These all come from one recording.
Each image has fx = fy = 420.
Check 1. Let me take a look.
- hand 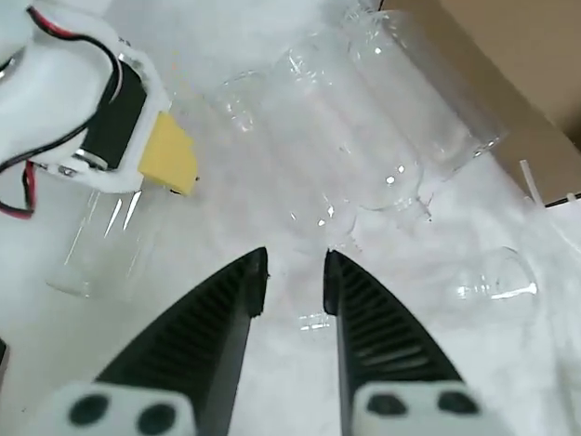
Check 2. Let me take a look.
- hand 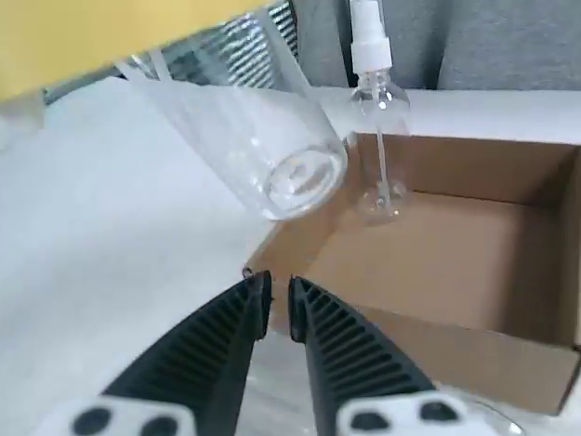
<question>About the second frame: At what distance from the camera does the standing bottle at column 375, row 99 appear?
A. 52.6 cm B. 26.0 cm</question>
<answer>B</answer>
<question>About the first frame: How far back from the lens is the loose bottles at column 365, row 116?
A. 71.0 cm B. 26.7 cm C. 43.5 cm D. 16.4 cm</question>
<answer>B</answer>
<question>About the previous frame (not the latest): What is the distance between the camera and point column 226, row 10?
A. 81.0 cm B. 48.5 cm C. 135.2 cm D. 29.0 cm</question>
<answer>D</answer>
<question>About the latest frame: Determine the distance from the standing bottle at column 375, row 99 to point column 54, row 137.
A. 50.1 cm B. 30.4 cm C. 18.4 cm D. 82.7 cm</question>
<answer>A</answer>
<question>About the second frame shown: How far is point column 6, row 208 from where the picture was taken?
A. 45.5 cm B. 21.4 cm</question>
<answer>A</answer>
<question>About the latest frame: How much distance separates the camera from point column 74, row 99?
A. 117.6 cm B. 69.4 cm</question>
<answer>B</answer>
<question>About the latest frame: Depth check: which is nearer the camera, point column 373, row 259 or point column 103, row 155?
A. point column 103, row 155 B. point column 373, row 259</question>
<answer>B</answer>
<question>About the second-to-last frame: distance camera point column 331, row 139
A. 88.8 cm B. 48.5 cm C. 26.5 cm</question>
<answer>C</answer>
